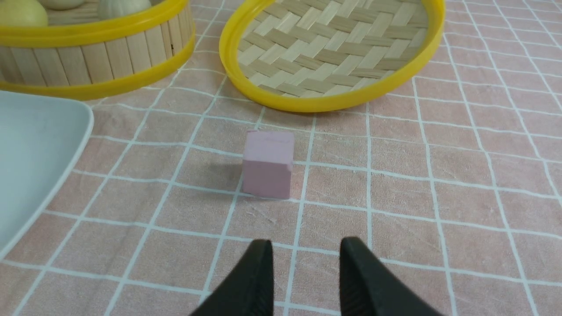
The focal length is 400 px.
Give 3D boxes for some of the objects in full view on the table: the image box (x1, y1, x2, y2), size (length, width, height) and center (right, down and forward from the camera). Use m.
pink block: [242, 130, 295, 199]; [0.035, 0.033, 0.035]; [-0.009, 0.007, 0.285] m

